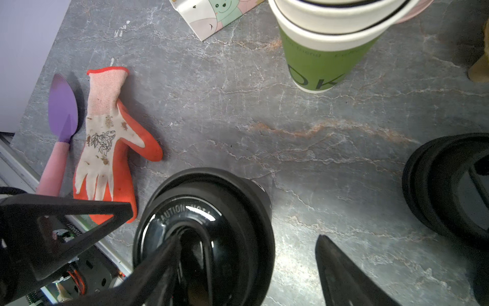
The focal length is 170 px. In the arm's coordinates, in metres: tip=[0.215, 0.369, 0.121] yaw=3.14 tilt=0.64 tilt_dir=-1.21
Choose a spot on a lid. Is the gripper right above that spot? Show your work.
Lid: pixel (206, 225)
Spot straight below the gripper: (270, 208)
Offset right in the image: about -0.016 m
Offset up in the image: about 0.014 m (measured in the arm's xy plane; from this camera angle, the point appears below the landing spot)
Image right, in the arm's axes = (cos(yaw), sin(yaw)) = (cos(3.14), sin(3.14)) = (-1.000, 0.002)
Image up, in the arm's axes = (-sin(yaw), cos(yaw)) = (-0.002, -1.000)
Move = offset right * image right + offset up * image up = -0.016 * (-1.000, 0.002) + 0.014 * (-0.002, -1.000) = (0.016, -0.014) m
Target = tip + move = (0.215, 0.369) + (0.016, -0.014) = (0.231, 0.355) m
Distance to move = sqrt(0.016^2 + (-0.014)^2) = 0.021 m
Lined up (within 0.02 m)? 0.021 >= 0.02, so no
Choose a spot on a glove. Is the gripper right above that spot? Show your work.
Glove: pixel (106, 148)
Spot straight below the gripper: (270, 208)
Offset right in the image: about -0.232 m
Offset up in the image: about 0.069 m
Image right, in the arm's axes = (cos(yaw), sin(yaw)) = (cos(3.14), sin(3.14)) = (-1.000, 0.002)
Image up, in the arm's axes = (-sin(yaw), cos(yaw)) = (-0.002, -1.000)
Move = offset right * image right + offset up * image up = -0.232 * (-1.000, 0.002) + 0.069 * (-0.002, -1.000) = (0.232, -0.069) m
Target = tip + move = (0.215, 0.369) + (0.232, -0.069) = (0.447, 0.300) m
Distance to move = sqrt(0.232^2 + (-0.069)^2) = 0.242 m
Lined up (within 0.02 m)? 0.242 >= 0.02, so no
